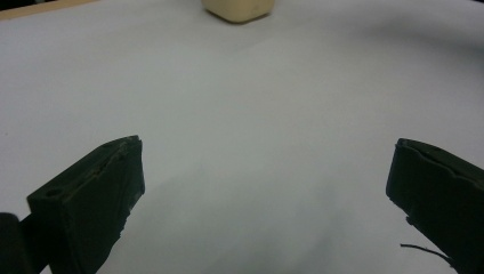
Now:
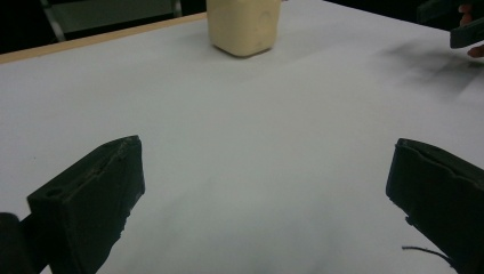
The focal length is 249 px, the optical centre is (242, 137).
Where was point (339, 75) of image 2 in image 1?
[343, 44]
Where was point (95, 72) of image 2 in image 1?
[74, 38]
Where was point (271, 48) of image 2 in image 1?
[269, 13]
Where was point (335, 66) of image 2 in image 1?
[338, 34]
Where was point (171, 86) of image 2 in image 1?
[160, 54]
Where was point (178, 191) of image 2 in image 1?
[168, 170]
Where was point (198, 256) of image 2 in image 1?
[190, 240]
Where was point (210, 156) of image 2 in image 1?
[203, 132]
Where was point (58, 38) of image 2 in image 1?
[38, 3]
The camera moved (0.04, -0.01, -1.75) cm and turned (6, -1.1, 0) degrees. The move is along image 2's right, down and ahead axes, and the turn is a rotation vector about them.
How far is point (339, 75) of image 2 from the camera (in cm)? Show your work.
In image 1: (343, 44)
Lens distortion: small
Corrected for the turn = (343, 44) rotated by (-6, 1.1, 0) degrees = (345, 72)
Parallax in x = 345 - 339 = 6 px, too small to triangulate
Depth by eye ~ 32.5 cm
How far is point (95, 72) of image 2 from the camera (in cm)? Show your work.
In image 1: (74, 38)
Lens distortion: small
Corrected for the turn = (74, 38) rotated by (-6, 1.1, 0) degrees = (86, 68)
Parallax in x = 86 - 95 = -9 px, too small to triangulate
Depth by eye ~ 31.6 cm
